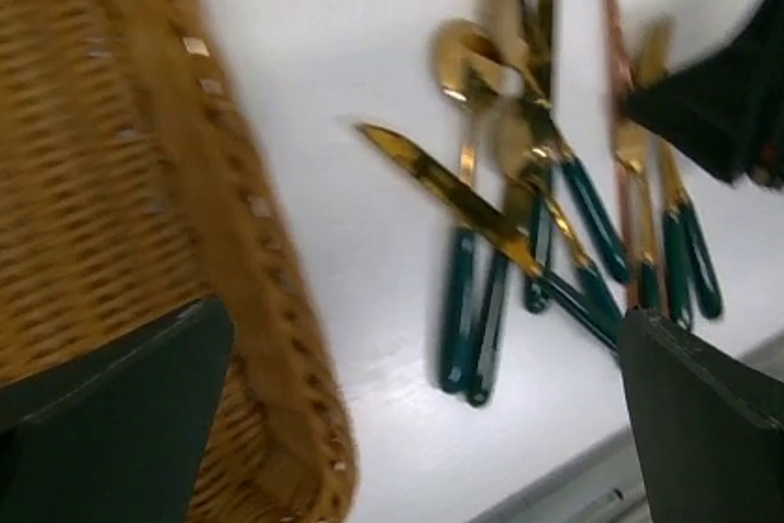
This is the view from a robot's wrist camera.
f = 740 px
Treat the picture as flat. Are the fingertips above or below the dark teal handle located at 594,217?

Below

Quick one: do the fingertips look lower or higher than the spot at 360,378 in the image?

Higher

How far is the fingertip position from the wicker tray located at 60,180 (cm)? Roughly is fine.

19 centimeters

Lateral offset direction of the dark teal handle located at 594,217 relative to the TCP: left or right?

Right

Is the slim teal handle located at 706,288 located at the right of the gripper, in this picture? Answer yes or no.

Yes

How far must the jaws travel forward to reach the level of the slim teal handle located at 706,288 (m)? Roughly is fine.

0.18 meters

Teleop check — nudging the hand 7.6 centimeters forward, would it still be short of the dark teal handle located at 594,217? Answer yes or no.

Yes

